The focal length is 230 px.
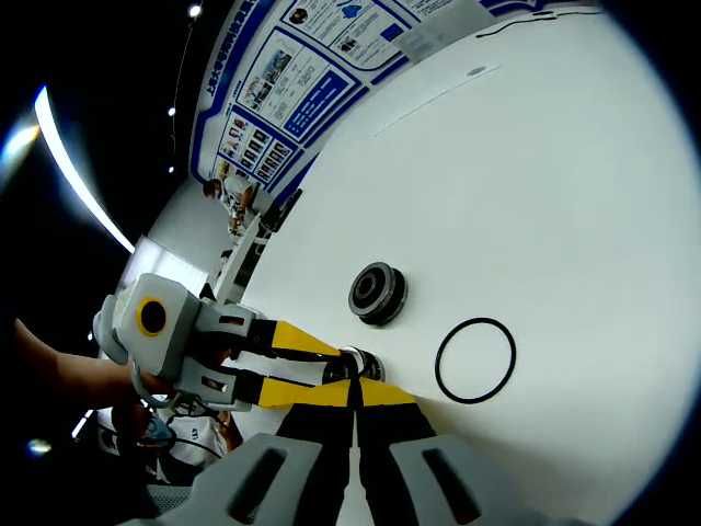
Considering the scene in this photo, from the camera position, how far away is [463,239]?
0.14 meters

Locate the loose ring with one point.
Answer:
(475, 359)

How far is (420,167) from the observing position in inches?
8.78

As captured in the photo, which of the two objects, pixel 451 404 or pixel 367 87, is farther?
pixel 367 87

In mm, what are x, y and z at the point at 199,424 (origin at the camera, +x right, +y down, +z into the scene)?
(-580, 577, 575)

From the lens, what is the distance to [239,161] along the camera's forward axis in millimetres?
3001

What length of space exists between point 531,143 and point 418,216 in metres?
0.12

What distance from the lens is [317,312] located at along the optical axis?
235 mm

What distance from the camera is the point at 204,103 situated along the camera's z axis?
6.485 feet

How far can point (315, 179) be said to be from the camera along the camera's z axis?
2.045 feet

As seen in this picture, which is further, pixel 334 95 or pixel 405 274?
pixel 334 95

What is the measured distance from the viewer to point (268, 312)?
357 mm

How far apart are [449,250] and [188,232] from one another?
15.417 feet

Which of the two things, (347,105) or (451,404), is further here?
(347,105)

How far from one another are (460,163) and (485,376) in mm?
171

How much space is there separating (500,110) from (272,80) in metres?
2.58

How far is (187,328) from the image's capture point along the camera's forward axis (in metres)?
0.14

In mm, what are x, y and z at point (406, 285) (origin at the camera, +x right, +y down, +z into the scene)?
(36, 10, 157)
